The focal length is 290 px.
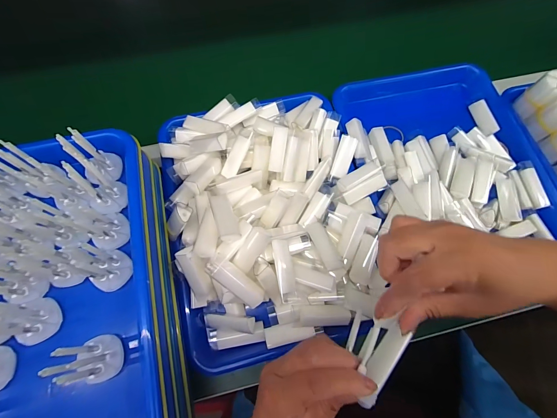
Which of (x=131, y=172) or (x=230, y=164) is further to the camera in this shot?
(x=230, y=164)

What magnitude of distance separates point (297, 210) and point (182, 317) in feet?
0.590

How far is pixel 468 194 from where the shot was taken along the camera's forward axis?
366 mm

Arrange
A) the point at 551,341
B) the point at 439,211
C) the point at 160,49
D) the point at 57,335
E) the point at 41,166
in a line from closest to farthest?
the point at 57,335, the point at 41,166, the point at 439,211, the point at 551,341, the point at 160,49

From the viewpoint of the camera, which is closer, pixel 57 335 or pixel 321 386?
pixel 321 386

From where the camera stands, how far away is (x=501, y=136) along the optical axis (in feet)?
1.384

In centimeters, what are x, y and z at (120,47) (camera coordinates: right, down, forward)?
(-77.2, -78.9, 140.6)

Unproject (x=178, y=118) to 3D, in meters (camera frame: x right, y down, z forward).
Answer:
(-0.139, -0.125, 0.399)

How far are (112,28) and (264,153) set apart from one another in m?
1.489

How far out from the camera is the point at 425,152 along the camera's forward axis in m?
0.403

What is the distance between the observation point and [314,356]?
0.678ft

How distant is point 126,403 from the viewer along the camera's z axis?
0.242 m

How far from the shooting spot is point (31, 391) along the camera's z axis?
9.47 inches

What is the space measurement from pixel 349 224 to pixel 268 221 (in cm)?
9.6

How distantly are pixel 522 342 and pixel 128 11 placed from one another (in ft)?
6.650

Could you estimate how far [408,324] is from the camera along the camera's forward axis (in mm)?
211

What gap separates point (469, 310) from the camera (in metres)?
0.205

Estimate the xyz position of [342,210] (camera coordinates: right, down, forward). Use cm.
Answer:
(7.7, 0.2, 34.6)

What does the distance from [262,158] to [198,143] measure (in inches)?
3.60

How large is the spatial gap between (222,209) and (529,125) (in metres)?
0.457

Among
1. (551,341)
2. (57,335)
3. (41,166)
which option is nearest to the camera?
(57,335)

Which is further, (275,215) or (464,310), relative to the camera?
(275,215)

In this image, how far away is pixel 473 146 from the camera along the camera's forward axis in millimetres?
403
